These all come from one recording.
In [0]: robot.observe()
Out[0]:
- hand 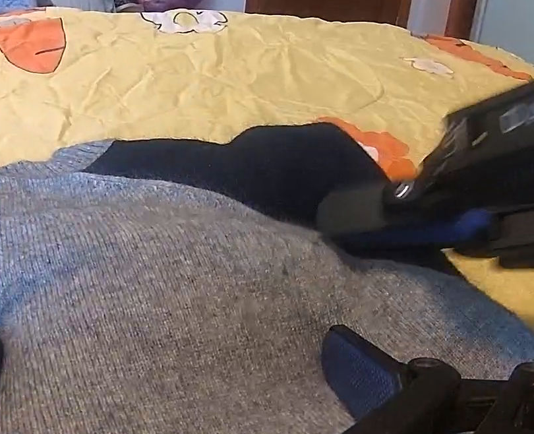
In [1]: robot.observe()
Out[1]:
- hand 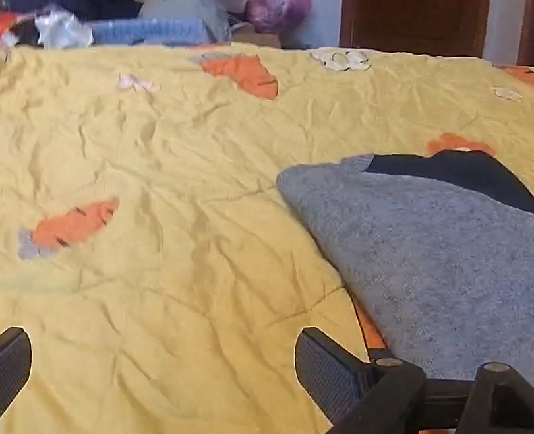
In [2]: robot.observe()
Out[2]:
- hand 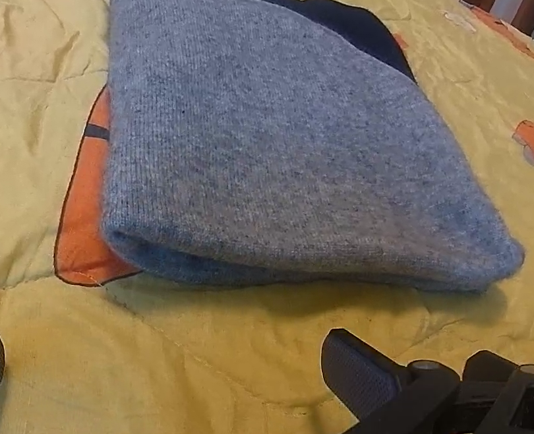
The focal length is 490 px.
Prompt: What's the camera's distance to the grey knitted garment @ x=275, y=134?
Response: Close to 23.1 centimeters.

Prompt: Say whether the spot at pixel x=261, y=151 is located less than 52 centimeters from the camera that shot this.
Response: Yes.

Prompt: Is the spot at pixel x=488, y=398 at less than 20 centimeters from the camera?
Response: Yes.

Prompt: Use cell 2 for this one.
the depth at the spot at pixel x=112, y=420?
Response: Roughly 14.4 centimeters.

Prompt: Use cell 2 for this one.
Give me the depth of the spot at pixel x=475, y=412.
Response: Maybe 9.0 centimeters.

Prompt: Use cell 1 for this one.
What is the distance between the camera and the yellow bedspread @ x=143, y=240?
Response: The yellow bedspread @ x=143, y=240 sits about 37.2 centimeters away.

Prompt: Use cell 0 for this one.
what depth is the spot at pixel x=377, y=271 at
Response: 17.2 centimeters or so.

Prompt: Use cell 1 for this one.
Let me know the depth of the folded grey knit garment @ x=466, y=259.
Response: 32.9 centimeters from the camera.

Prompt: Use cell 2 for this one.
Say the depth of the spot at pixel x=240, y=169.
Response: Its depth is about 21.0 centimeters.

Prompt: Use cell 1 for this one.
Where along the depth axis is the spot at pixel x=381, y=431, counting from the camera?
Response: It's roughly 7.6 centimeters from the lens.

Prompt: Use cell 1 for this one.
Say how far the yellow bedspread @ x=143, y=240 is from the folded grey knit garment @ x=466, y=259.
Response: ~24.2 centimeters

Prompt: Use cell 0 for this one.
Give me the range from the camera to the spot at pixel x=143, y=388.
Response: Somewhere near 11.7 centimeters.

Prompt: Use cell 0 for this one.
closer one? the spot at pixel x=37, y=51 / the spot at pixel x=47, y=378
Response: The spot at pixel x=47, y=378 is nearer the lens.

